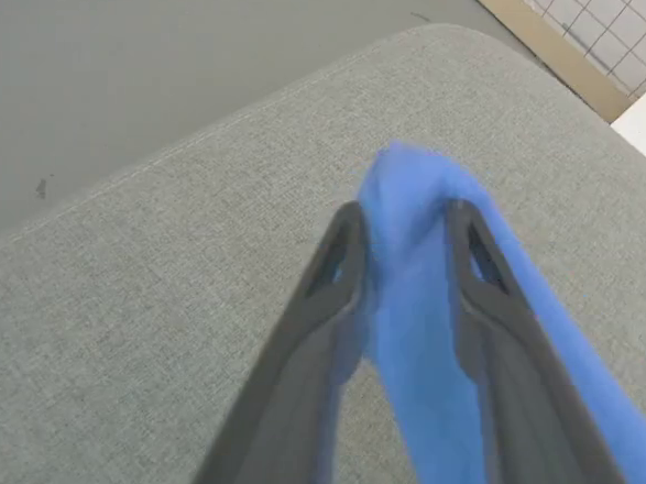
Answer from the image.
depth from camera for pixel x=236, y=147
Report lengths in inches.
11.6 in.

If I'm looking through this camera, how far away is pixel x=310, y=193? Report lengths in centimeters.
Roughly 28.9 cm from the viewpoint.

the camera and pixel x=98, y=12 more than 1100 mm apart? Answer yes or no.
no

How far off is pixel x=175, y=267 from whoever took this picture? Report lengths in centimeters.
Estimated at 25.7 cm.

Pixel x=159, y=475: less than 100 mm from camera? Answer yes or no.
no

